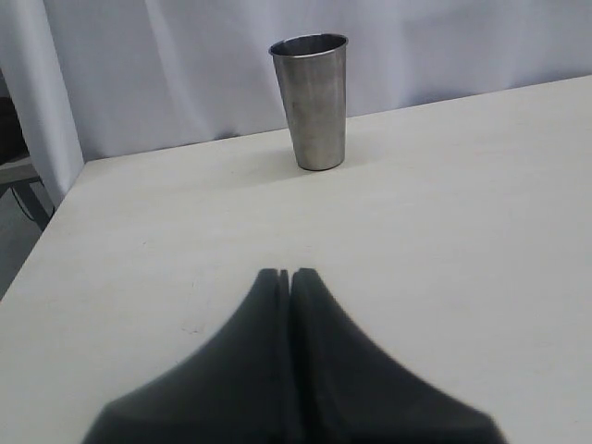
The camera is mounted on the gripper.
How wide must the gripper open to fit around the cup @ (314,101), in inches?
2.9 inches

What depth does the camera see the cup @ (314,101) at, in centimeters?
50.5 centimeters

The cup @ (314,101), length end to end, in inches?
6.4 inches

